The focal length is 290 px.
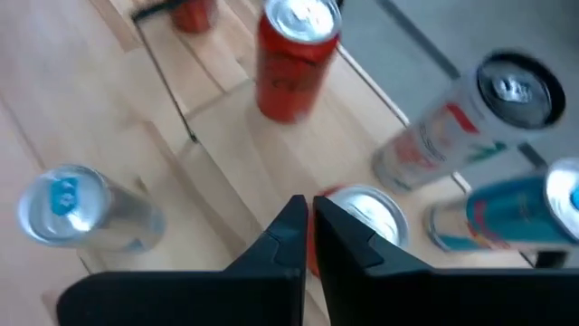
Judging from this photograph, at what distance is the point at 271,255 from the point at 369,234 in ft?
0.086

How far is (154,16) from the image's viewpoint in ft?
1.307

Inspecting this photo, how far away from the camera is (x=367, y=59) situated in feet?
4.879

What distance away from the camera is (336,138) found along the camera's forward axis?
1.043ft

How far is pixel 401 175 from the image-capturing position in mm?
265

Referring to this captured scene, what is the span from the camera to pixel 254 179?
11.54 inches

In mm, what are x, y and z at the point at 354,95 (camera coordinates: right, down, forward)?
(78, -75, 339)

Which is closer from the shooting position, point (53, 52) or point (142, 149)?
point (142, 149)

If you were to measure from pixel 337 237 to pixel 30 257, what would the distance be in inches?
13.79

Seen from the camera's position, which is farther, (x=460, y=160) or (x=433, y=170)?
(x=433, y=170)

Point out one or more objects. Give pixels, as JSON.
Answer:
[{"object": "red can", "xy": [363, 217]}]

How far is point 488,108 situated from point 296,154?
0.583 feet

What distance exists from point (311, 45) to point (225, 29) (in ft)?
0.796

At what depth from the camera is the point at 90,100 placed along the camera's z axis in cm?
34.8

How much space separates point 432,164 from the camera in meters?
0.224

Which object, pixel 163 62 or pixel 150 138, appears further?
pixel 163 62

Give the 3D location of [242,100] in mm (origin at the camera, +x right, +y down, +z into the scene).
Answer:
(-48, -64, 320)

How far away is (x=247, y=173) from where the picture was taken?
0.966 ft
